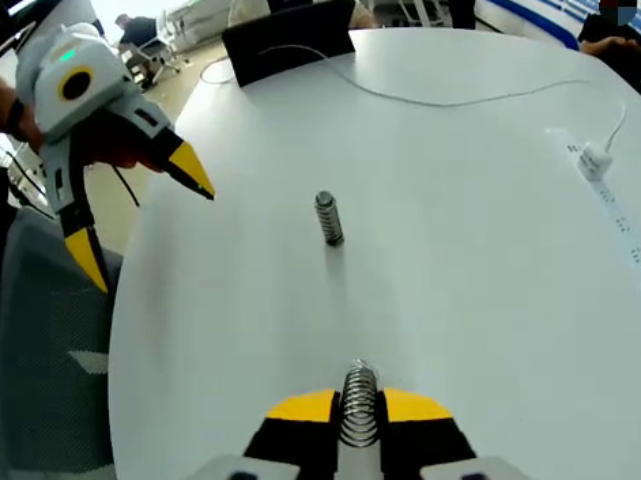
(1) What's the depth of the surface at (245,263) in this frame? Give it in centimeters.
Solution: The surface at (245,263) sits about 25.4 centimeters away.
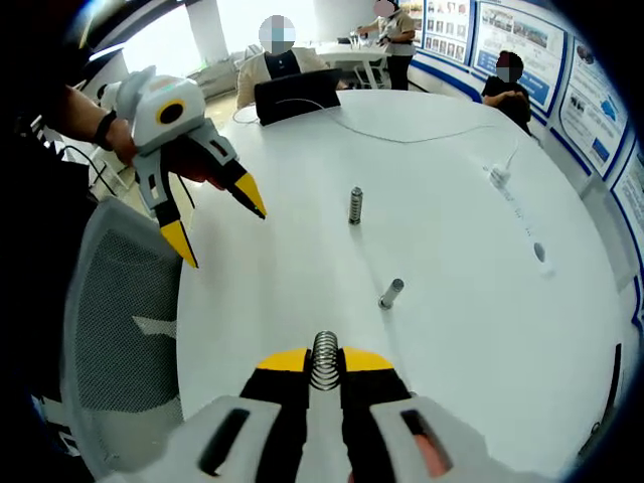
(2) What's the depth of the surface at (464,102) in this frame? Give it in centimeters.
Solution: The surface at (464,102) sits about 57.0 centimeters away.
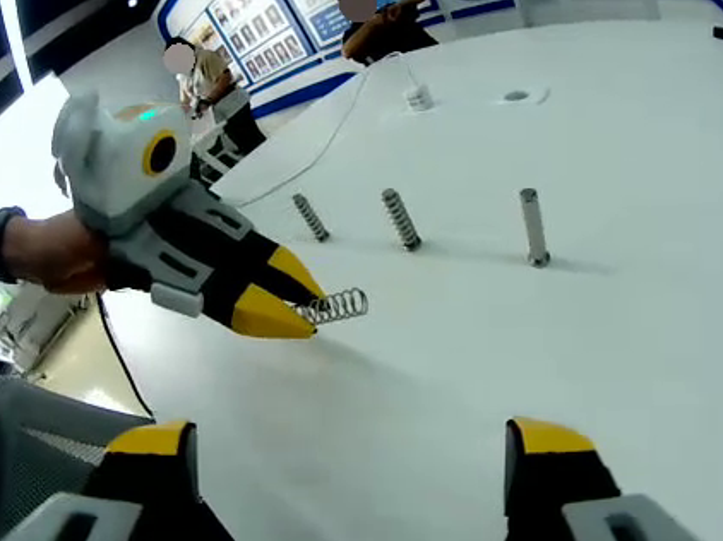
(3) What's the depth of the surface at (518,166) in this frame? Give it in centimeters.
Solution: The surface at (518,166) sits about 32.8 centimeters away.
